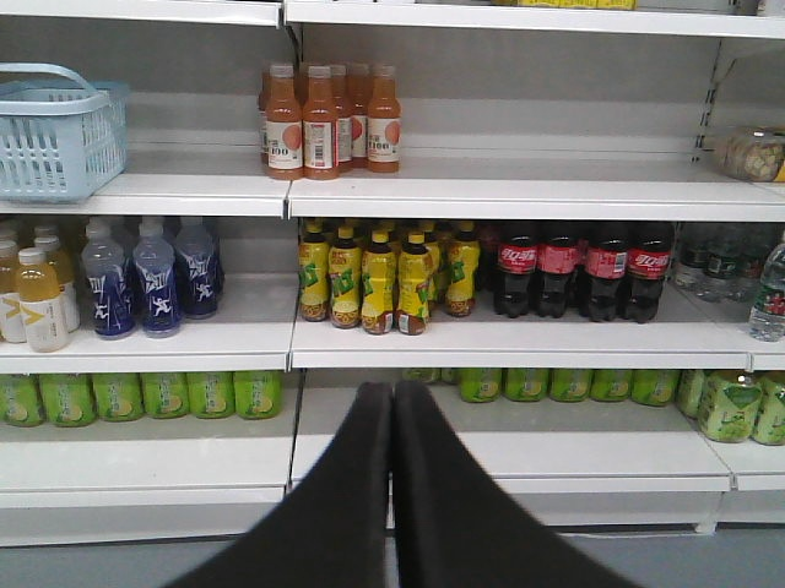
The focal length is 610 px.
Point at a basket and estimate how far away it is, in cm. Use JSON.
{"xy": [64, 143], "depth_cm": 89.8}
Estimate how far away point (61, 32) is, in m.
1.21
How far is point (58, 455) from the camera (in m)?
1.22
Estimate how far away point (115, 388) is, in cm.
129.1
